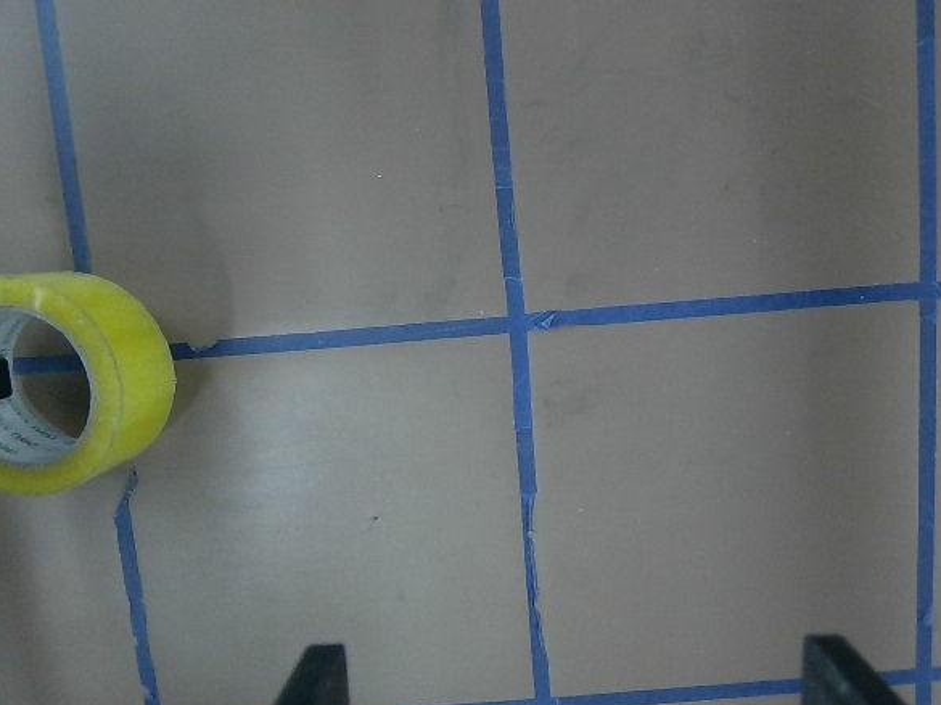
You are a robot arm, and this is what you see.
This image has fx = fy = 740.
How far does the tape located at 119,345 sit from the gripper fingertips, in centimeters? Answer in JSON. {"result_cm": 30.9}
